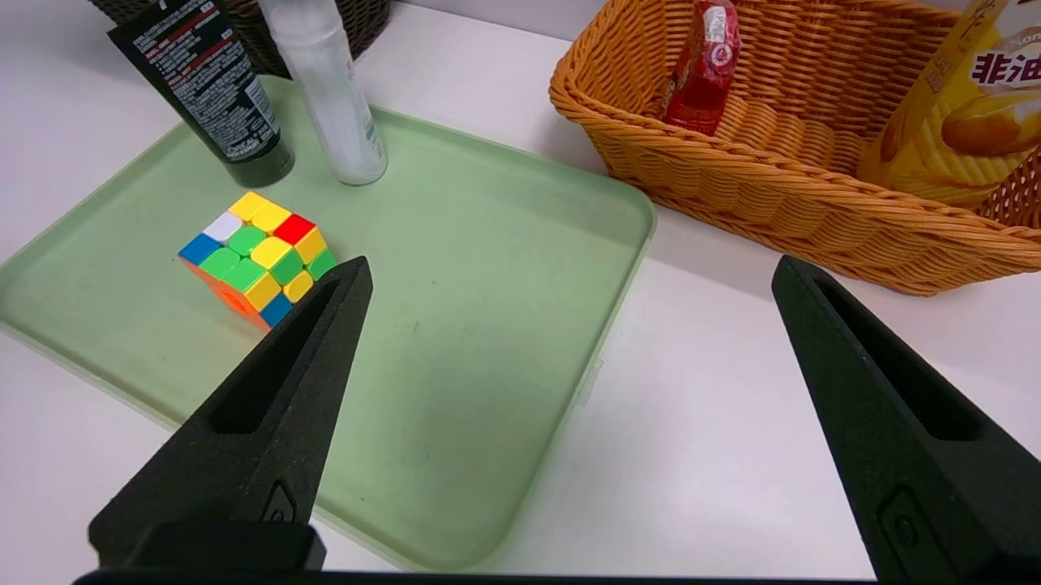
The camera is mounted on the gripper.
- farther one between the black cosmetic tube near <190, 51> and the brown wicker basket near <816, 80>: The brown wicker basket
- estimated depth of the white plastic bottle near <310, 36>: 29 cm
